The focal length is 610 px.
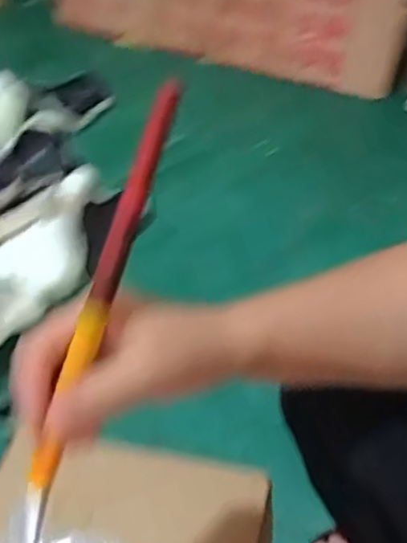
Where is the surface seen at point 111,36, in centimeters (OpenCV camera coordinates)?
(-27.2, -69.3, 180.0)

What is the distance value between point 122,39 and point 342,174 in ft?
2.786

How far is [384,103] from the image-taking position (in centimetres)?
143.4

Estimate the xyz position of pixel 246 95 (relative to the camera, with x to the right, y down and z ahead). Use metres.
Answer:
(0.103, -0.426, 1.466)

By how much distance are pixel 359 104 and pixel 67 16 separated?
858 mm

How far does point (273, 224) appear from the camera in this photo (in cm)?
125.3

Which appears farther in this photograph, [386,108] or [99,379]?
[386,108]

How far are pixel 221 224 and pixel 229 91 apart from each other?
446 millimetres

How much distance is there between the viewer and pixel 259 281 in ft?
3.960

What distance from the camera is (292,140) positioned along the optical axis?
1379 millimetres

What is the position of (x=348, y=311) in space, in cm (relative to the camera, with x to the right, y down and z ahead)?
(9.1, 2.5, 38.0)

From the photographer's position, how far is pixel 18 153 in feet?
3.894

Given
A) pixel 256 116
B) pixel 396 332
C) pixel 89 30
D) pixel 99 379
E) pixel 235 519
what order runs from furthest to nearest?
pixel 89 30, pixel 256 116, pixel 235 519, pixel 396 332, pixel 99 379

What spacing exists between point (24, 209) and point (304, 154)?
2.089 feet

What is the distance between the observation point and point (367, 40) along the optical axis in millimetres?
1557

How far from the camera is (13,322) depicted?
96.4 cm

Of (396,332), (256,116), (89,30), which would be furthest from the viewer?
(89,30)

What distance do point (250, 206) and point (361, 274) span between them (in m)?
0.895

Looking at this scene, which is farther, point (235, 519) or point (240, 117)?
point (240, 117)

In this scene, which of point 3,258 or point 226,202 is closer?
point 3,258

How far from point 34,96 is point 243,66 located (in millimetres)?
526

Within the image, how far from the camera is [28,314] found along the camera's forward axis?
3.218ft

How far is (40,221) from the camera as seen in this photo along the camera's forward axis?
1078 mm
